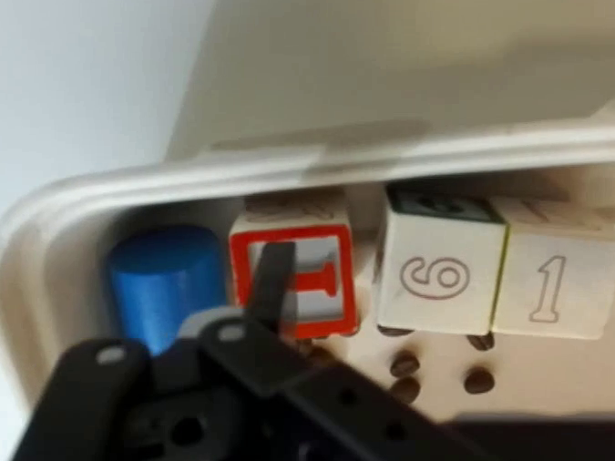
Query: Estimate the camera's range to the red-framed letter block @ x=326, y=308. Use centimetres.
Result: 16.8 cm
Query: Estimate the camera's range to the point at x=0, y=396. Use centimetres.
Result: 22.9 cm
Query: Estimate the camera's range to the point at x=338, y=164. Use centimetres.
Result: 14.7 cm
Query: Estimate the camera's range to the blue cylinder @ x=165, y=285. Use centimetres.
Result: 17.1 cm
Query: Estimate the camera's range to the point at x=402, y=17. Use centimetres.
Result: 17.7 cm
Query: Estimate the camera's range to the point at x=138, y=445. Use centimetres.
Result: 11.2 cm
